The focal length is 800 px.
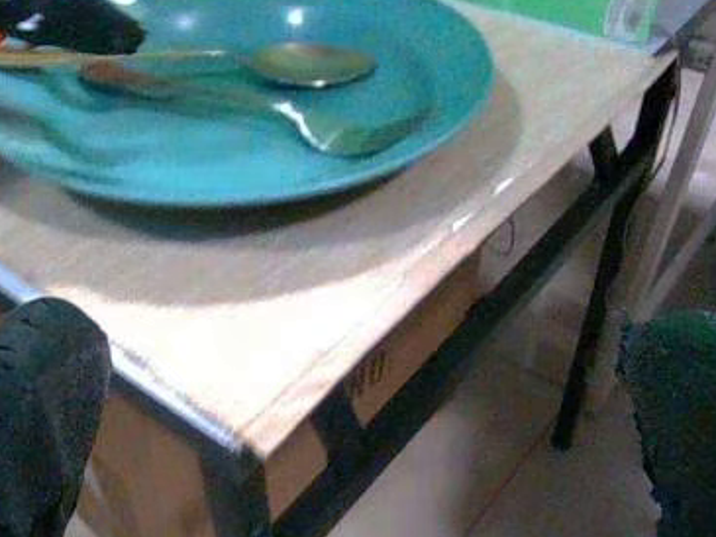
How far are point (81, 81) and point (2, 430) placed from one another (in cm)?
34.0

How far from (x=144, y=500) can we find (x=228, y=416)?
1.675ft

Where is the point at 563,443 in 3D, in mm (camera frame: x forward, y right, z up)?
(991, 251, -217)

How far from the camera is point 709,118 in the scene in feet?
2.584

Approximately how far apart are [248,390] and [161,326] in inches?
1.73

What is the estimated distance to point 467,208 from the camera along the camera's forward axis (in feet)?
1.052

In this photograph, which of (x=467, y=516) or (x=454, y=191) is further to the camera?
(x=467, y=516)

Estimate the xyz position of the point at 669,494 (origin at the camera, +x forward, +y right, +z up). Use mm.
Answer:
(91, 35, -26)

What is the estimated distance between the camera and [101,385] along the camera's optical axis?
96 millimetres

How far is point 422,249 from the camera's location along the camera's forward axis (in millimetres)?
301

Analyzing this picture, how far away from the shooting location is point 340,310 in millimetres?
274

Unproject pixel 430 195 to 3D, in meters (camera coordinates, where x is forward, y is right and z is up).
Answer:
(0.327, 0.029, 0.030)

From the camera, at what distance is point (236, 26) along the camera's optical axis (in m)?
0.418

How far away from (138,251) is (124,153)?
63mm

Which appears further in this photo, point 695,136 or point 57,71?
point 695,136

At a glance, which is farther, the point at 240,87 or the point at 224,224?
the point at 240,87

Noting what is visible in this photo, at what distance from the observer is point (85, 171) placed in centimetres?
32.5

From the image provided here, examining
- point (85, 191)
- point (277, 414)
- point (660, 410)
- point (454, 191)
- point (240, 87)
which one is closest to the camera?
point (660, 410)

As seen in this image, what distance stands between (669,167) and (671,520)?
799 mm

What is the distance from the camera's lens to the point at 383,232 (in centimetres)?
30.7

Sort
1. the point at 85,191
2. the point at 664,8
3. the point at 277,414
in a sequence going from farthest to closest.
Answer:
1. the point at 664,8
2. the point at 85,191
3. the point at 277,414

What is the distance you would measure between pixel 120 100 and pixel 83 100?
17 mm

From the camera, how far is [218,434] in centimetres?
23.2
